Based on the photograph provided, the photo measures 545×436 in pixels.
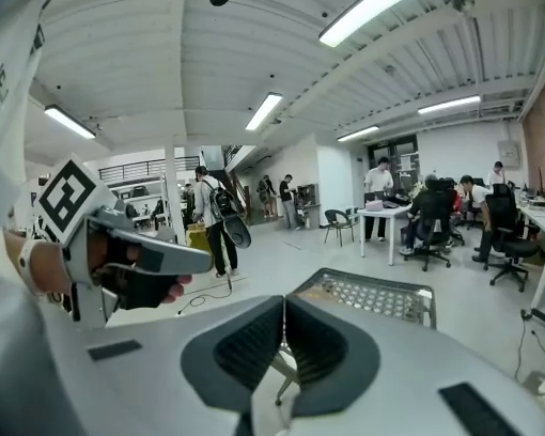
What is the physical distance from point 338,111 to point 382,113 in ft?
3.593

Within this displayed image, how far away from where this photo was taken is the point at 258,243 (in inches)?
149.33

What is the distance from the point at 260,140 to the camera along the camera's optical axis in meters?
4.381

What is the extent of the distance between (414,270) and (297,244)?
2222 millimetres

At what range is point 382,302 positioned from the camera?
0.554m

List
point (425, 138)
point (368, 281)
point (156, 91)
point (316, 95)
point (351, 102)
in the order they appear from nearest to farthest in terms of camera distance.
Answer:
point (368, 281), point (156, 91), point (316, 95), point (351, 102), point (425, 138)

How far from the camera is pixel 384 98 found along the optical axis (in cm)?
237.7

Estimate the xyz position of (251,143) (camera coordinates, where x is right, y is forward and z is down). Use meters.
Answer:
(-0.609, 4.359, -2.110)

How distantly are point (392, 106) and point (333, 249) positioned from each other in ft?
11.260

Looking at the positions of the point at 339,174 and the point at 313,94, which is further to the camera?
the point at 339,174

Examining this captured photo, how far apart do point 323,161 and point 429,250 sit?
332.7 centimetres

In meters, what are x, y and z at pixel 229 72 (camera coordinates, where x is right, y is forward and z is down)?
(-0.623, 1.741, -1.986)

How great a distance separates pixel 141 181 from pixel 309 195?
430.0 centimetres

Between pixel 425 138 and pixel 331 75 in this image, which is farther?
pixel 425 138

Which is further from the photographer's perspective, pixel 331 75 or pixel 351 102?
pixel 351 102

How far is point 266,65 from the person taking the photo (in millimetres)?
1695

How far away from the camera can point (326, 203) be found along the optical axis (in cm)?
434.2

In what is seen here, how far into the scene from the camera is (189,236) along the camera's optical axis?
2.358m

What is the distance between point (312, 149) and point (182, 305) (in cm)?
442.6

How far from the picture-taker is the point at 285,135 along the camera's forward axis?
427.7 centimetres

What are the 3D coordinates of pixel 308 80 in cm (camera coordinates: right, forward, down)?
(53.0, 204.5, -216.1)

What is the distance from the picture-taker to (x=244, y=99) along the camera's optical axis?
2.480 m

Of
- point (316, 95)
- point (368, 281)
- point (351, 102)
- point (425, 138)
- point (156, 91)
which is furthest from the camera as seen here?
point (425, 138)
